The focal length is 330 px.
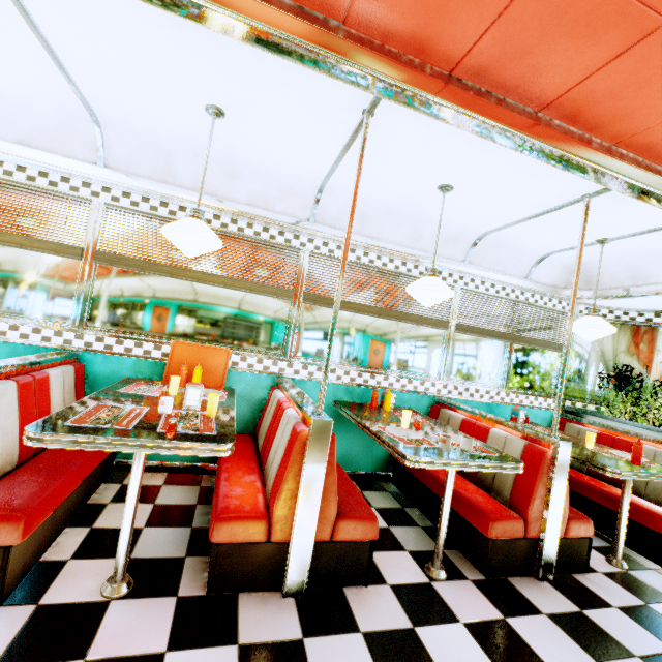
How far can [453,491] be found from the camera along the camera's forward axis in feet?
9.60

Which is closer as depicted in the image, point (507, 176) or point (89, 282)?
point (507, 176)

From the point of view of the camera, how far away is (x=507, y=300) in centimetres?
444

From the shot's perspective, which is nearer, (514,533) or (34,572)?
(34,572)

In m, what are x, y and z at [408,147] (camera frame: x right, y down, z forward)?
(0.58, -1.39, 2.51)

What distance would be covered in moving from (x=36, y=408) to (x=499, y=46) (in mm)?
3630

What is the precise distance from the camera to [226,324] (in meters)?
3.49

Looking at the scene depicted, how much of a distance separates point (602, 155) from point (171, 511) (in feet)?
13.5

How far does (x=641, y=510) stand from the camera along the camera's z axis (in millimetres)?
3244

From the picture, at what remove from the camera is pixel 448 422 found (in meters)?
3.76

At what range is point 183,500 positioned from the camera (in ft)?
9.45

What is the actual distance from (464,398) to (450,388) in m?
0.25

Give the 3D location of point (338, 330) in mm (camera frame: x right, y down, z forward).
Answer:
(90, -6, 3838)

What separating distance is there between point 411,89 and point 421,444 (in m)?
2.31

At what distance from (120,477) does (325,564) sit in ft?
7.08

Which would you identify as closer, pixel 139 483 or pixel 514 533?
pixel 139 483

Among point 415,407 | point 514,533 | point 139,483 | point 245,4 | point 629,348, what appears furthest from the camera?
point 629,348

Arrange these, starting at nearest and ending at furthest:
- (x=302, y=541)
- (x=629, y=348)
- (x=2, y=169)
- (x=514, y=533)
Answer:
(x=302, y=541)
(x=514, y=533)
(x=2, y=169)
(x=629, y=348)

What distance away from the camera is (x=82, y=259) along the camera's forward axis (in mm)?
3107

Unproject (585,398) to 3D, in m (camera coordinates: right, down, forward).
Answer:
(3.72, 0.99, 4.83)

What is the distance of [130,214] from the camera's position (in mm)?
3221

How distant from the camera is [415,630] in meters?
1.92

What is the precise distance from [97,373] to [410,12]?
3.59 metres
